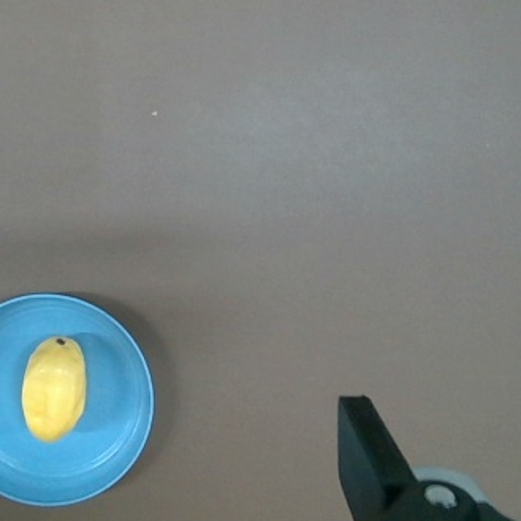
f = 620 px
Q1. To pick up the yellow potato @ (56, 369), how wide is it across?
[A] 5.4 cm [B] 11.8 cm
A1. A

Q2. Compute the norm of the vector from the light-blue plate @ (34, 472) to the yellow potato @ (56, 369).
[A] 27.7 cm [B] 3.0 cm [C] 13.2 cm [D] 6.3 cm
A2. C

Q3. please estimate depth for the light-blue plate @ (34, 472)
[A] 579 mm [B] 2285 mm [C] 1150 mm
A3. A

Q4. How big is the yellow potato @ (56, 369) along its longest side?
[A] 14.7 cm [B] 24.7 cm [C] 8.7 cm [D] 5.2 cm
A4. C

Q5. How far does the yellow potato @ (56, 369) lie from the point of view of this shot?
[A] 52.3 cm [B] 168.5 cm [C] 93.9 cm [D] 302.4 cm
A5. A

